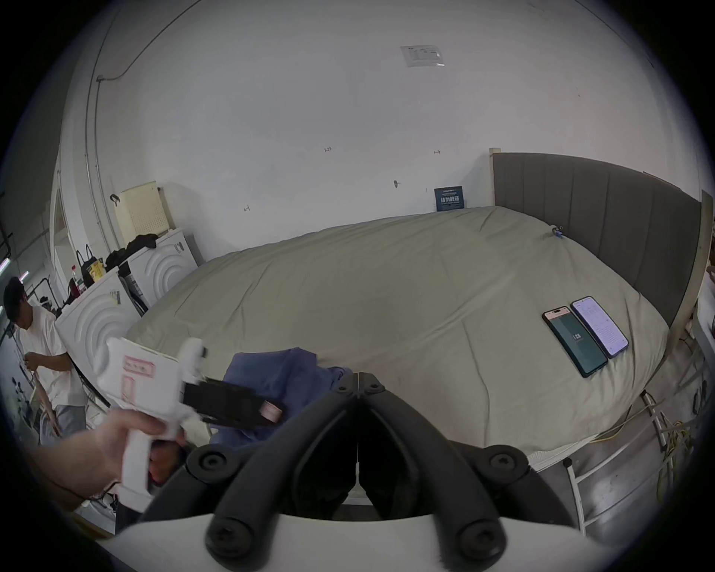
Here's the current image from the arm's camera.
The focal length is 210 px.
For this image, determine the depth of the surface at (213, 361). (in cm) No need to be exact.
41 cm.

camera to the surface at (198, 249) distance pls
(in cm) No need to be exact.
144 cm.

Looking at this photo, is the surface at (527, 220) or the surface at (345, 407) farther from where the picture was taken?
The surface at (527, 220).

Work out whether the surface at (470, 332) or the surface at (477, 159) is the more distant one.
The surface at (477, 159).

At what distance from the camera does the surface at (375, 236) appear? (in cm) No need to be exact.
87 cm.

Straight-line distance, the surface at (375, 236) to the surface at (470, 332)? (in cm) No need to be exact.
62 cm.

